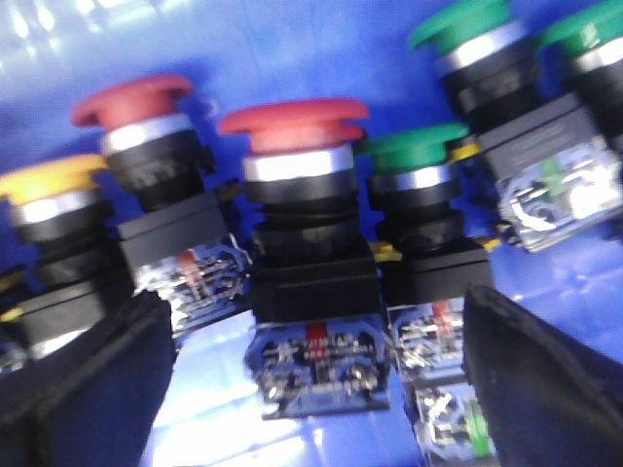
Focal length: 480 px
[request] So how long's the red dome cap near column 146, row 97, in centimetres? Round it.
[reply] ~4 centimetres
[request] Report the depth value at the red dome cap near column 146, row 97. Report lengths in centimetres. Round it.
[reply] ~14 centimetres
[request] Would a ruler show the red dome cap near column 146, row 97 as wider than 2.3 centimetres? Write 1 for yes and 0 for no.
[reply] 0
